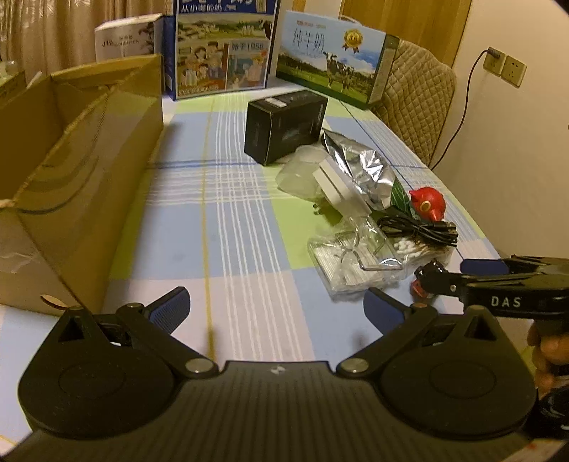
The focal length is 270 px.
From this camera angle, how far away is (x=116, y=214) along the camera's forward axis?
0.225 metres

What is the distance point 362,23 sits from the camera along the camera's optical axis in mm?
588

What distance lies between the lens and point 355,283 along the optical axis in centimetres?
21.6

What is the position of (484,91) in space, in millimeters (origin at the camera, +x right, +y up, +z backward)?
(712, 458, -615)

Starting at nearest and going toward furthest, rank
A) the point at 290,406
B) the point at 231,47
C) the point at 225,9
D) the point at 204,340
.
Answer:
the point at 290,406 < the point at 204,340 < the point at 225,9 < the point at 231,47

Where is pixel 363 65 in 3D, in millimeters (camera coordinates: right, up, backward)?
(196, 361, -502)

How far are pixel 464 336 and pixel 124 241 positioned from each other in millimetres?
271

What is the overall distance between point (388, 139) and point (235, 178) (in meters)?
0.333

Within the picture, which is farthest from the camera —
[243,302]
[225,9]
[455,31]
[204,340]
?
[455,31]

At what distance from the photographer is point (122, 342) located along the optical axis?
3.07 inches

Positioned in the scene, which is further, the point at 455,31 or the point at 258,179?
the point at 455,31

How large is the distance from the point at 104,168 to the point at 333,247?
221mm

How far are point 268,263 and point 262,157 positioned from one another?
0.532ft

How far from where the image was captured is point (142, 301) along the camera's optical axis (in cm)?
19.3

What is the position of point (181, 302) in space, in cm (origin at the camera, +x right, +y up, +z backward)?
(-4.7, -3.8, -12.0)

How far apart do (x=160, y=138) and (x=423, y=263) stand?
404 millimetres

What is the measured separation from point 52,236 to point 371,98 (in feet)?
2.144

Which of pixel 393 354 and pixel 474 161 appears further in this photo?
pixel 474 161

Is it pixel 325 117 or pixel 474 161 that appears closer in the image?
pixel 325 117

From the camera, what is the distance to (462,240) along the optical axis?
11.83 inches

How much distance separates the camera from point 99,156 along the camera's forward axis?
177 millimetres

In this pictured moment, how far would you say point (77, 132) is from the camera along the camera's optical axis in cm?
13.7

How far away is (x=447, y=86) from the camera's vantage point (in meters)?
0.723
